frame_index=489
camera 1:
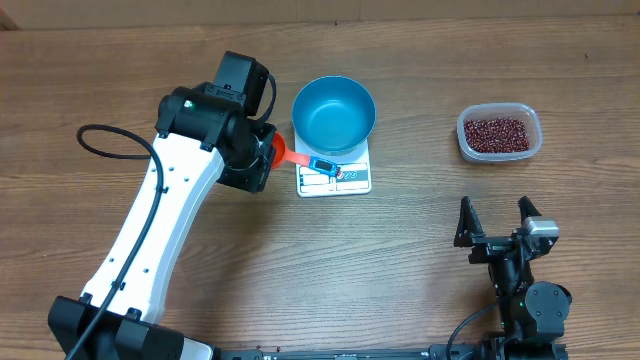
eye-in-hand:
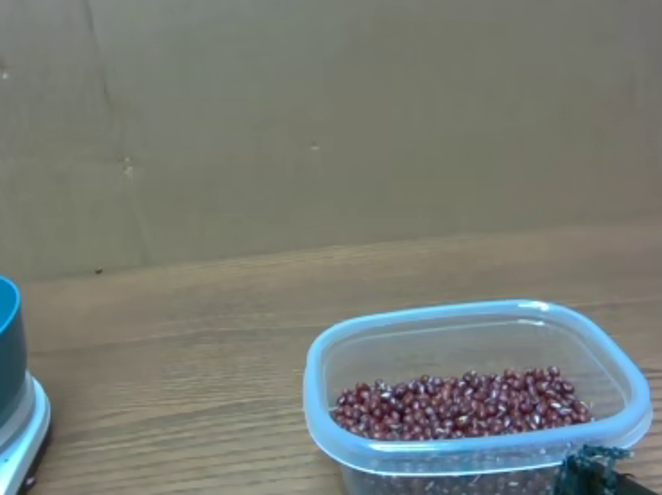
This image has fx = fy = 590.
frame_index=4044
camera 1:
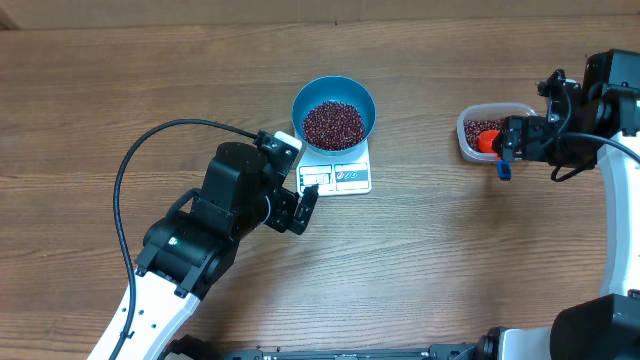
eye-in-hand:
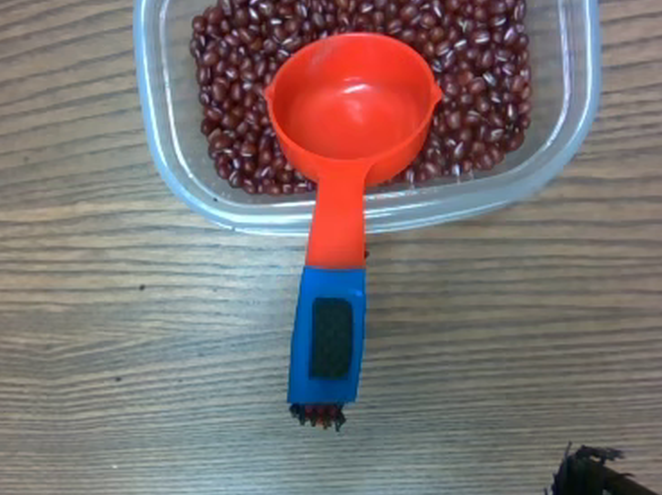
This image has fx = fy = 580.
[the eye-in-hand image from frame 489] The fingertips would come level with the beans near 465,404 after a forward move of 18.5 cm.
